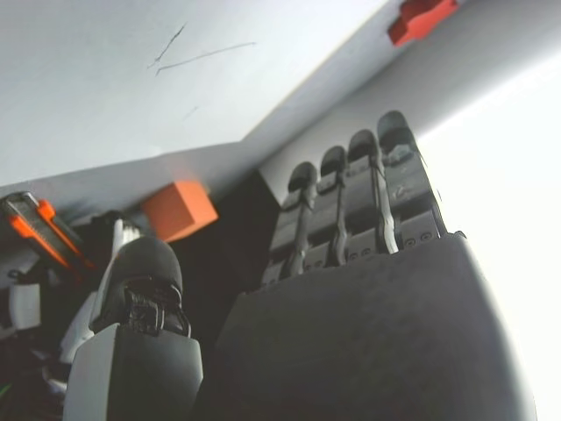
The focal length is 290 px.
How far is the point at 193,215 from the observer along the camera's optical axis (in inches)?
14.21

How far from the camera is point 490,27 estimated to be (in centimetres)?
29.2

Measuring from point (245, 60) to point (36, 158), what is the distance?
137 mm

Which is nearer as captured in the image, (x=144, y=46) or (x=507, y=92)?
(x=144, y=46)

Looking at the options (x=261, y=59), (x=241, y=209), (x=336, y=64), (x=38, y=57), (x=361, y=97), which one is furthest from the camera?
(x=241, y=209)

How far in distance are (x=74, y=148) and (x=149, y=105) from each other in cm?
5.4

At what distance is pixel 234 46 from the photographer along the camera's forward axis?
6.48 inches

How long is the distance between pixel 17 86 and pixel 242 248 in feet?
1.681

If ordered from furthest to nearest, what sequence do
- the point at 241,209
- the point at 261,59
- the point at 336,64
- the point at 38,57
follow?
the point at 241,209 > the point at 336,64 > the point at 261,59 > the point at 38,57

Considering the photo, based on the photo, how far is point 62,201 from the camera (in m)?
0.242

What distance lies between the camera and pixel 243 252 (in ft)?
2.018

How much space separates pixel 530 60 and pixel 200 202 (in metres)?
0.408

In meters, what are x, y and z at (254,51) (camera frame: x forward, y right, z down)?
(0.178, -0.028, -0.107)

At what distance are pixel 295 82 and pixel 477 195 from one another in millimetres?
294

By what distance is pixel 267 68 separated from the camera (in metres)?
0.207

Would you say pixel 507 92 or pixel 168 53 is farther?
pixel 507 92

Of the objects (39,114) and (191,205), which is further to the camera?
(191,205)

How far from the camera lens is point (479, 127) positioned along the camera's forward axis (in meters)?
0.351

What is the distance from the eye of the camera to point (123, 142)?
0.200 m

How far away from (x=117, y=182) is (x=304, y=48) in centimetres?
20.0

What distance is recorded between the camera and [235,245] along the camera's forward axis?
0.617 metres

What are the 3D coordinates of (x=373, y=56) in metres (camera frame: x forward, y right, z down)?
(0.302, 0.077, -0.176)

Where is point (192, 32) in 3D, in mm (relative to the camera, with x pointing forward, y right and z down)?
(138, -52, -92)
